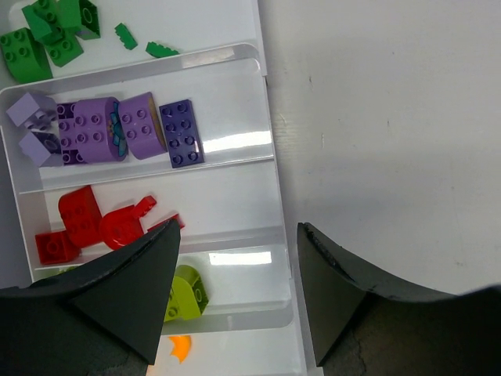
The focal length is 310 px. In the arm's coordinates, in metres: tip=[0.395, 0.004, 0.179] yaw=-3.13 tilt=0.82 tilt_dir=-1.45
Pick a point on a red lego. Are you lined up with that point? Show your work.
Red lego: pixel (79, 209)
Where the gripper would land if lowered straight down: (263, 197)
Gap right in the picture ≈ -0.188 m
Gap up in the picture ≈ -0.015 m
Picture right, in the arm's axes = (cos(yaw), sin(yaw)) = (cos(-3.13), sin(-3.13)) = (-1.000, -0.012)
Picture up, in the arm's axes = (-sin(yaw), cos(yaw)) = (0.012, -1.000)
Move = gap right × picture right + gap up × picture up = -0.188 × (-1.000, -0.012) + (-0.015) × (0.012, -1.000) = (0.188, 0.017) m
Goal = tip + move = (0.395, 0.004) + (0.188, 0.017) = (0.583, 0.021) m
Distance to move = √(0.188² + 0.017²) = 0.189 m
Lined up (within 0.02 m)? 0.189 ≥ 0.02, so no
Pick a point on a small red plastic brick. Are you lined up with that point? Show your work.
Small red plastic brick: pixel (56, 250)
Where the gripper would land if lowered straight down: (263, 197)
Gap right in the picture ≈ -0.217 m
Gap up in the picture ≈ -0.059 m
Picture right, in the arm's axes = (cos(yaw), sin(yaw)) = (cos(-3.13), sin(-3.13)) = (-1.000, -0.012)
Picture up, in the arm's axes = (-sin(yaw), cos(yaw)) = (0.012, -1.000)
Move = gap right × picture right + gap up × picture up = -0.217 × (-1.000, -0.012) + (-0.059) × (0.012, -1.000) = (0.216, 0.062) m
Goal = tip + move = (0.395, 0.004) + (0.216, 0.062) = (0.611, 0.066) m
Distance to move = √(0.216² + 0.062²) = 0.225 m
Lined up (within 0.02 m)? 0.225 ≥ 0.02, so no
